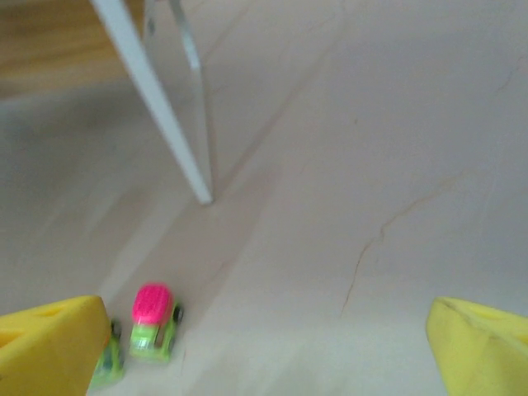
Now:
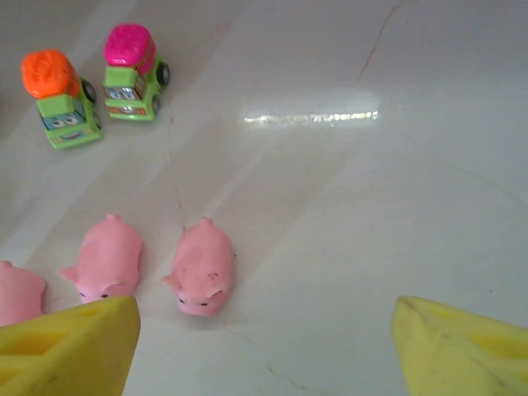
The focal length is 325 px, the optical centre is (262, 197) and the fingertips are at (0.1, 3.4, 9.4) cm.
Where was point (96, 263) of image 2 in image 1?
out of view
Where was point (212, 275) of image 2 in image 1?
out of view
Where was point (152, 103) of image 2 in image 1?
[168, 346]
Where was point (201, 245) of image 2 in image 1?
out of view
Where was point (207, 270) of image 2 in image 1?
out of view
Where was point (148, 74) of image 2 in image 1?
[167, 322]
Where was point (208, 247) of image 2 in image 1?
out of view
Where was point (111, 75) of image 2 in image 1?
[137, 332]
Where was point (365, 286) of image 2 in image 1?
out of view
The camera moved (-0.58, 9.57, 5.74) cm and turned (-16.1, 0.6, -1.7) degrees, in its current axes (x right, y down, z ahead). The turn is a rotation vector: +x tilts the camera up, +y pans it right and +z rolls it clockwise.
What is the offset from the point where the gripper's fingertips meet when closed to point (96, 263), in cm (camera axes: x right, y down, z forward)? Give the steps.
In image 1: out of view, so can't triangulate
Depth by eye ≈ 16.2 cm
Right of the camera = (x − centre x) × depth / focal length = (96 − 262) × 16.2 / 325 = -8.3 cm
Down from the camera = (y − centre y) × depth / focal length = (263 − 197) × 16.2 / 325 = 3.3 cm
Offset = (right, down, depth) − fingertips = (-8.3, 3.3, 16.2) − (0.1, 3.4, 9.4) = (-8.4, -0.1, 6.8) cm
If I closed now, would that point be between the fingertips? no
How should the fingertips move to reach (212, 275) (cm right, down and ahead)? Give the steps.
In image 1: out of view, so can't triangulate
Depth by eye ≈ 15.8 cm
Right of the camera = (x − centre x) × depth / focal length = (212 − 262) × 15.8 / 325 = -2.4 cm
Down from the camera = (y − centre y) × depth / focal length = (275 − 197) × 15.8 / 325 = 3.8 cm
Offset = (right, down, depth) − fingertips = (-2.4, 3.8, 15.8) − (0.1, 3.4, 9.4) = (-2.5, 0.4, 6.4) cm
If I closed now, would that point be between the fingertips? no
